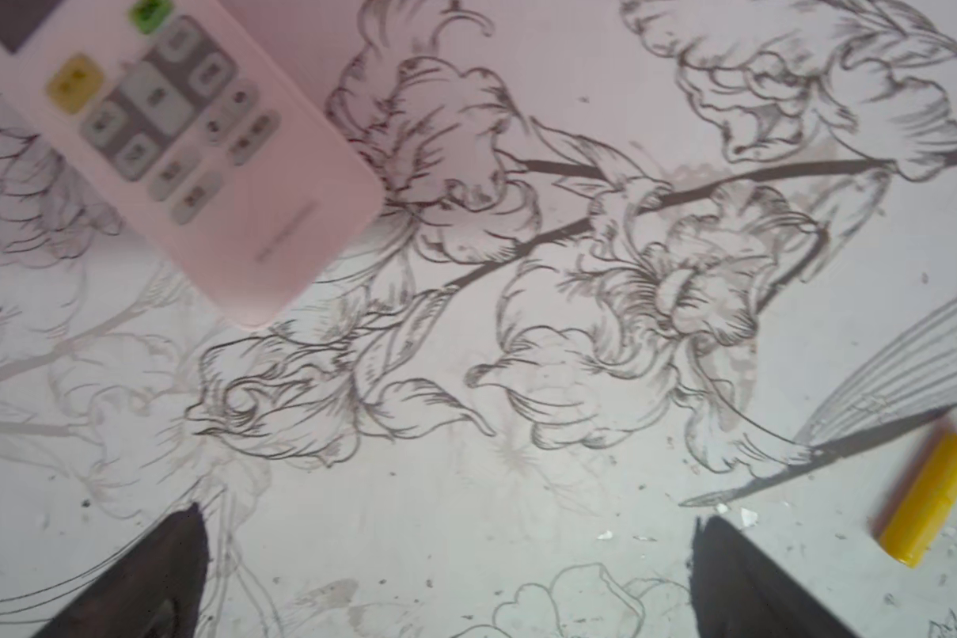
Would the gripper have to move left or right to meet the remote at column 127, row 58? left
Must the jaws be moved left so they line up with the yellow batteries at column 931, row 498? True or false? False
In the wrist cam view, is the remote at column 127, row 58 up or down from where the gripper points, and by how much? Answer in mm. Leave out the unit. Positive means down. -66
how much further does the gripper need to advance to be level with the remote at column 127, row 58
Answer in mm. Leave out the unit. 81
